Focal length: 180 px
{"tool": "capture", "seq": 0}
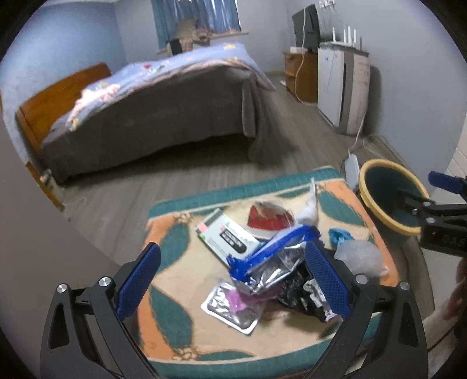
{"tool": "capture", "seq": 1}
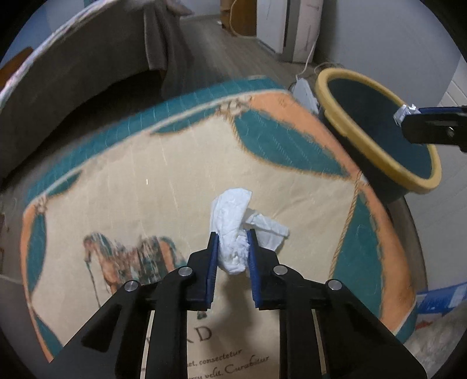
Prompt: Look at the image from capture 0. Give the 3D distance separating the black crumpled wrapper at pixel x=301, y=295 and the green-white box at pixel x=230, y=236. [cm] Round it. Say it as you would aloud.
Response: seventeen centimetres

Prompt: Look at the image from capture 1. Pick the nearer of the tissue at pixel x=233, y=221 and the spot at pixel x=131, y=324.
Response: the spot at pixel x=131, y=324

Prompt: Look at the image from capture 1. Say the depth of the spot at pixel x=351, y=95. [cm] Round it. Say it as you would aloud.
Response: twenty-six centimetres

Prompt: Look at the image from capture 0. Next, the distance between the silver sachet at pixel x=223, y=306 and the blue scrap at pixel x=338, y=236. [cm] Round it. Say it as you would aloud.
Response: twenty-four centimetres

